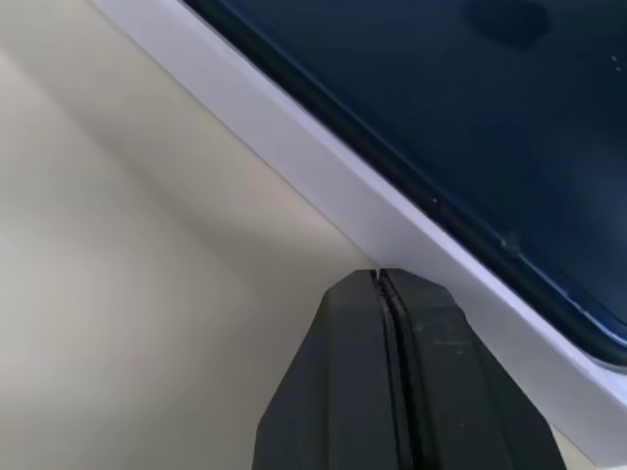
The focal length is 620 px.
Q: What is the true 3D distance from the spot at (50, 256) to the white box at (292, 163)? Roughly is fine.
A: 4 cm
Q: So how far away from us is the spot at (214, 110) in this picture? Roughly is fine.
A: 11 cm
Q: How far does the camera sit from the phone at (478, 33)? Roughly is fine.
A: 11 cm
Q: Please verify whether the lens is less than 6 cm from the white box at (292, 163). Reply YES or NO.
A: NO
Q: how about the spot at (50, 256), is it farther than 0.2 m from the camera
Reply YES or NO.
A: NO
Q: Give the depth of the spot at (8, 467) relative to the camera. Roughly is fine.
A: 8 cm
